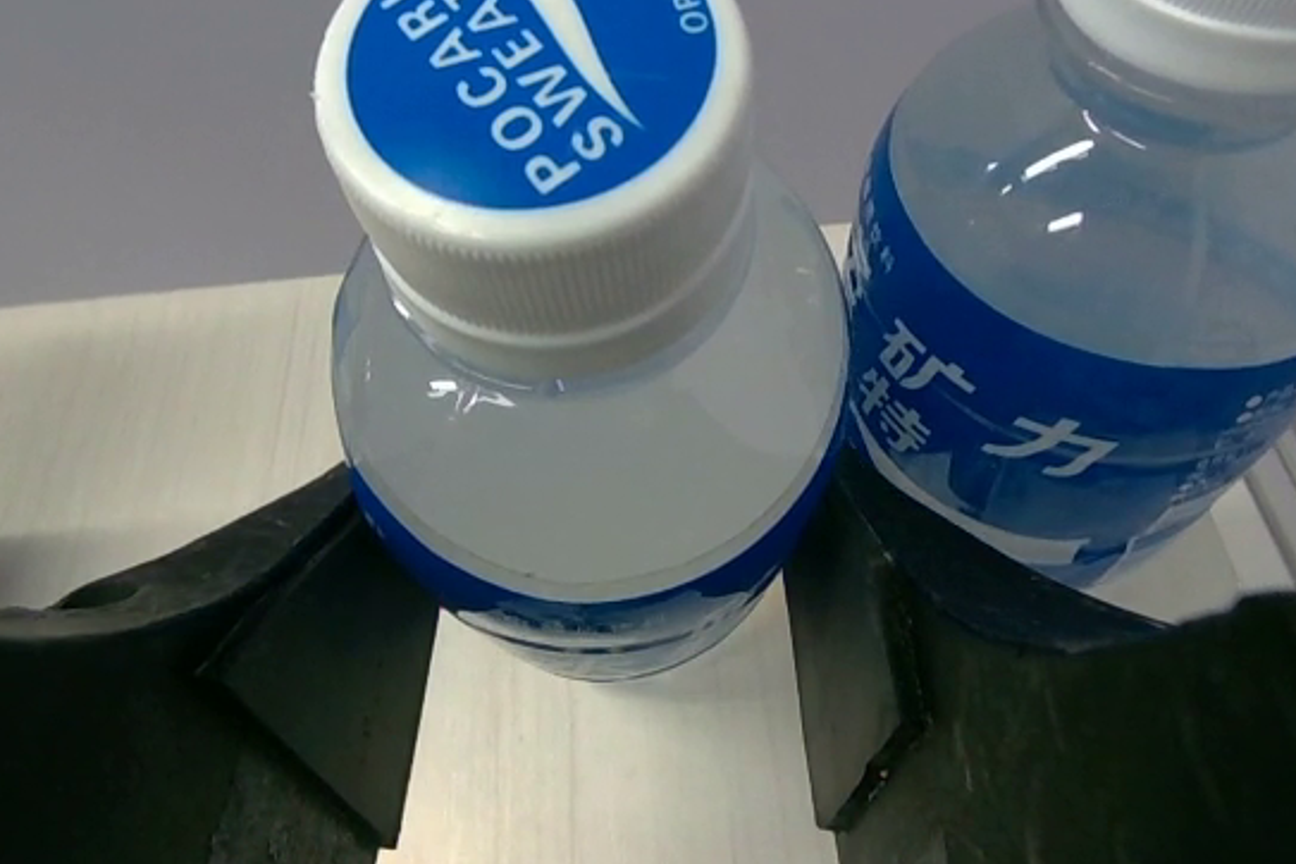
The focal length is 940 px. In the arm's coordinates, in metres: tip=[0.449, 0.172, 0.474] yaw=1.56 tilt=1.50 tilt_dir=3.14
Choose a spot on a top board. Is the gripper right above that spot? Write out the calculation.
Top board: at (108, 435)
Spot straight below the gripper: (673, 642)
Error right in the picture ≈ -0.174 m
Error up in the picture ≈ 0.063 m
Picture right, in the arm's axes = (cos(yaw), sin(yaw)) = (cos(1.56), sin(1.56)) = (0.011, 1.000)
Picture up, in the arm's axes = (-sin(yaw), cos(yaw)) = (-1.000, 0.011)
Move = error right * picture right + error up * picture up = -0.174 * (0.011, 1.000) + 0.063 * (-1.000, 0.011) = (-0.065, -0.173) m
New position = tip + move = (0.449, 0.172) + (-0.065, -0.173) = (0.384, -0.001) m
Distance to move = sqrt((-0.065)^2 + (-0.173)^2) = 0.185 m
Lined up (within 0.02 m)? 0.185 >= 0.02, so no
